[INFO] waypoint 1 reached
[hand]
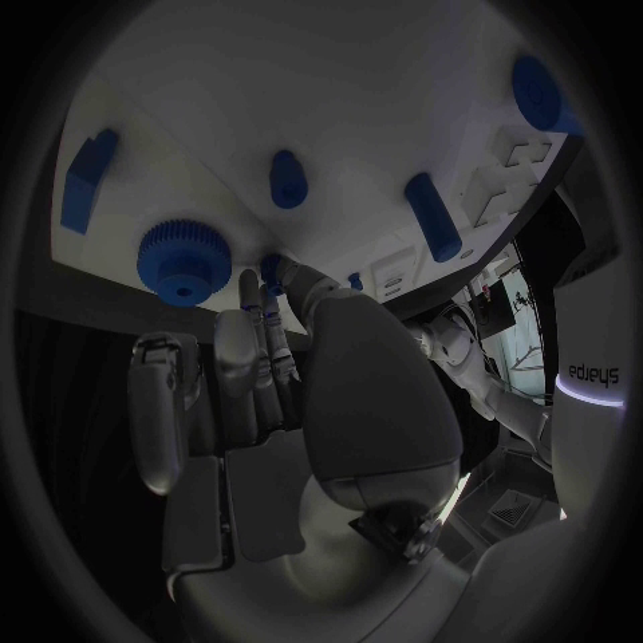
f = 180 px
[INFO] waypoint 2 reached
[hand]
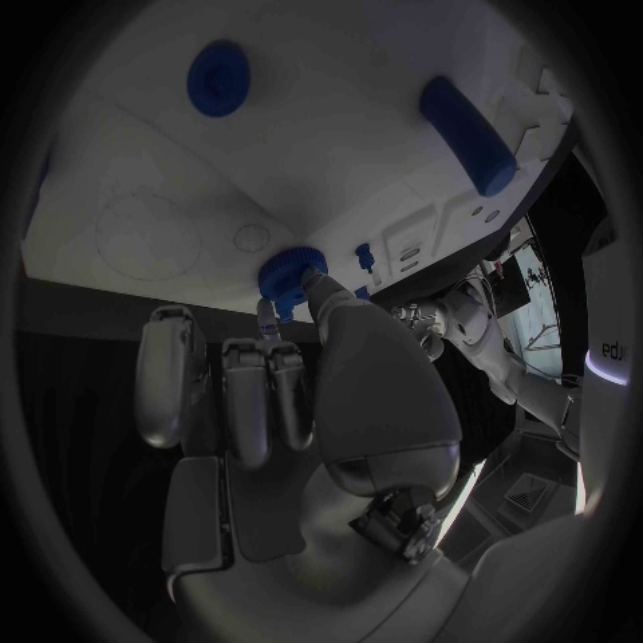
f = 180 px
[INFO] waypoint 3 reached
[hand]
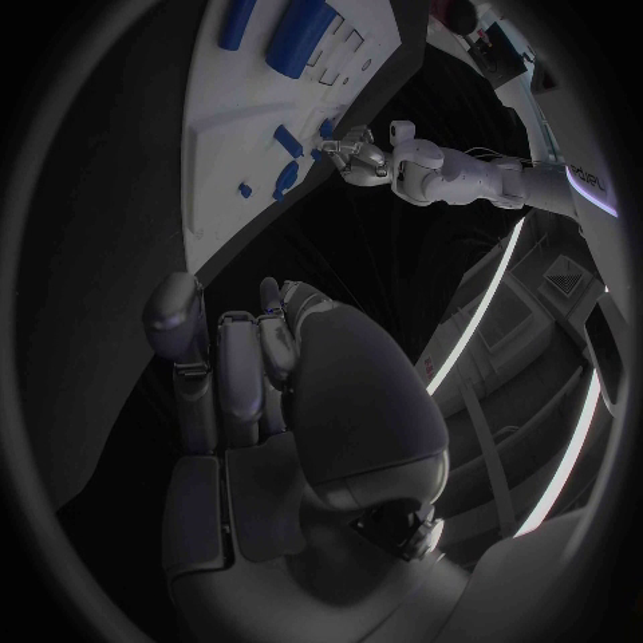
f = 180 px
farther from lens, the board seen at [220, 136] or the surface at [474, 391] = the surface at [474, 391]
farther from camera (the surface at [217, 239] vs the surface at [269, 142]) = the surface at [217, 239]
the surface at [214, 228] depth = 225 mm
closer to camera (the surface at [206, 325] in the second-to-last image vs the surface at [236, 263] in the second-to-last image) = the surface at [236, 263] in the second-to-last image
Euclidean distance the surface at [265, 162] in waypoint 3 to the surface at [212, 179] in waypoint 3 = 106 mm
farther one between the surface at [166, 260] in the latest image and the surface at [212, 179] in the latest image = the surface at [166, 260] in the latest image
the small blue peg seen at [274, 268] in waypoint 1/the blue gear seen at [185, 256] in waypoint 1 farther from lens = the small blue peg
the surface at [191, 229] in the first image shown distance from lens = 79 mm
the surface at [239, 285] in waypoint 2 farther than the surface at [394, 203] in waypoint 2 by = 30 mm
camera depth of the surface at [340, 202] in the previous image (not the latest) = 94 mm
